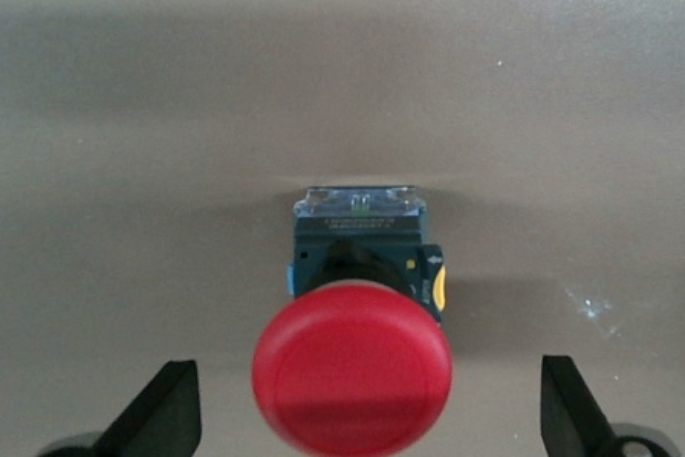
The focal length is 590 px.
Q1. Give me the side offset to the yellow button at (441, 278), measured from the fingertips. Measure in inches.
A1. Right 0.7 inches.

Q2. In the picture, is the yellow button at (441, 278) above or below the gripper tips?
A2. Above.

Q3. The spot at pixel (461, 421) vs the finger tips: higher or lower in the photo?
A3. Lower.

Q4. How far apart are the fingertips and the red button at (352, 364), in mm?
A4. 57 millimetres.

